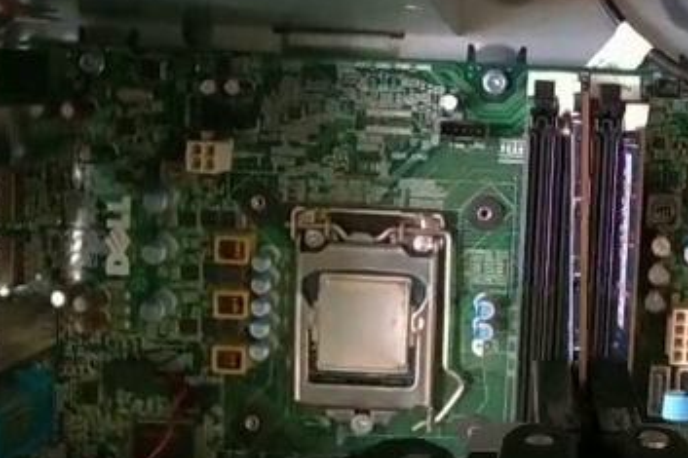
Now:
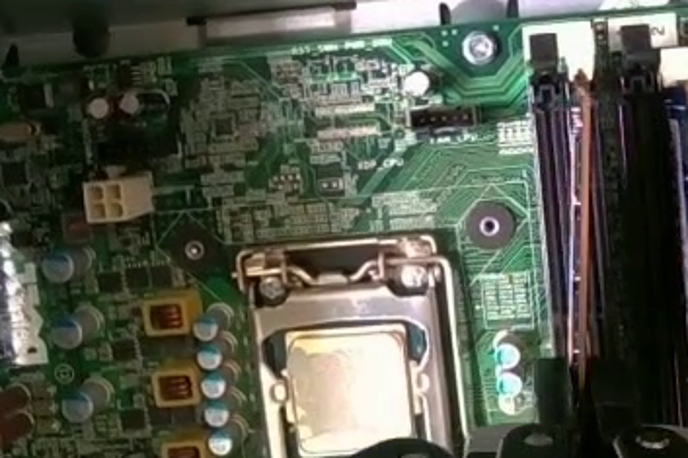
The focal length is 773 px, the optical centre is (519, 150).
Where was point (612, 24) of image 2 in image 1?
[594, 78]
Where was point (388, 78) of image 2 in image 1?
[424, 94]
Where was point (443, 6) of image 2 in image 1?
[470, 46]
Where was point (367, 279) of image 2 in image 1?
[387, 241]
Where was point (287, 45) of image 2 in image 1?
[352, 59]
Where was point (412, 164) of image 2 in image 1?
[433, 160]
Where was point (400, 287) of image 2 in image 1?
[412, 250]
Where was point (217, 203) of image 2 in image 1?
[281, 169]
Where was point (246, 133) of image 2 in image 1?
[311, 120]
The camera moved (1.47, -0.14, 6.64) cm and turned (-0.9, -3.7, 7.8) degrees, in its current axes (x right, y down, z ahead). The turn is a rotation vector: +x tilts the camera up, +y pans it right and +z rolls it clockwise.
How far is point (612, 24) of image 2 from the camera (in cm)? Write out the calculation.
Match in image 1: (594, 78)
Lens distortion: small
Without the rotation = (594, 78) rotated by (0.9, 3.7, -7.8) degrees = (633, 52)
Parallax in y = 52 - 24 = 28 px
Pixels from centre = 52 - 150 = -98 px
Depth = (focal length * move down - pixels from centre * move ahead) / parallax = (773 * (-0.14) - (-98) * 6.64) / 28 = (-108.22 - (-650.72)) / 28 = 542.5 / 28 = 19.4 cm
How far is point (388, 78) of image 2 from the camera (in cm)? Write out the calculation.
Match in image 1: (424, 94)
Lens distortion: small
Without the rotation = (424, 94) rotated by (0.9, 3.7, -7.8) degrees = (467, 92)
Parallax in x = 467 - 388 = 79 px
Pixels from centre = 467 - 519 = -52 px
Depth = (focal length * move right - pixels from centre * move ahead) / parallax = (773 * 1.47 - (-52) * 6.64) / 79 = (1136.31 - (-345.28)) / 79 = 1481.59 / 79 = 18.8 cm
